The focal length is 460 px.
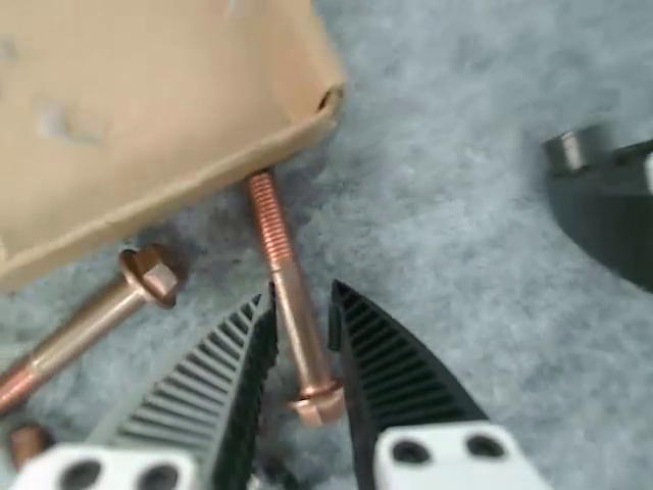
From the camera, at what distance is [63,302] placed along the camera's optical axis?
0.15 metres

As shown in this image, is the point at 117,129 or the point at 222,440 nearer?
the point at 222,440

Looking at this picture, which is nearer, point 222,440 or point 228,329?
point 222,440

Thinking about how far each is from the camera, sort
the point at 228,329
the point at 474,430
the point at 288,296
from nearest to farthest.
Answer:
the point at 474,430, the point at 228,329, the point at 288,296

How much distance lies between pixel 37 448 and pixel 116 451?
89mm

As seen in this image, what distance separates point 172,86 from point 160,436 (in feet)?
0.39

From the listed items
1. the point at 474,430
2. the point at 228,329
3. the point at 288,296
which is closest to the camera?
the point at 474,430

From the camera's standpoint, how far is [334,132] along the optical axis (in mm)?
147

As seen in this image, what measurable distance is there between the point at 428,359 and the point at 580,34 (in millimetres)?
121

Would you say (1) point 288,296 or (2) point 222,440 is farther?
(1) point 288,296

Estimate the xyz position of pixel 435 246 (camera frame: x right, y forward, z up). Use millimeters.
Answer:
(34, 146, 1)

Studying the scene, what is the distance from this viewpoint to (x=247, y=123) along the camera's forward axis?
153 millimetres

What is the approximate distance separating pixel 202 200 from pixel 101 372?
0.205ft

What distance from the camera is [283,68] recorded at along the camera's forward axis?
5.60 inches

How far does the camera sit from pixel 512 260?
14.6cm

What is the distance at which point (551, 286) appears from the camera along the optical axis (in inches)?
5.74

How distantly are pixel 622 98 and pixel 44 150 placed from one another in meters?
0.19

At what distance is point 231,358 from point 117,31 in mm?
126

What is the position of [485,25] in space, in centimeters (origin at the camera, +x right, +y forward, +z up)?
(5.0, 14.8, 7.2)

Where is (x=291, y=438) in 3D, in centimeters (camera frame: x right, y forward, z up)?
(-1.1, 14.4, -5.9)

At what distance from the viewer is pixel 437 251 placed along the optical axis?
14.6cm

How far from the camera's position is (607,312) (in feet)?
0.48

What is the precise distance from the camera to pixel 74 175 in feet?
0.51
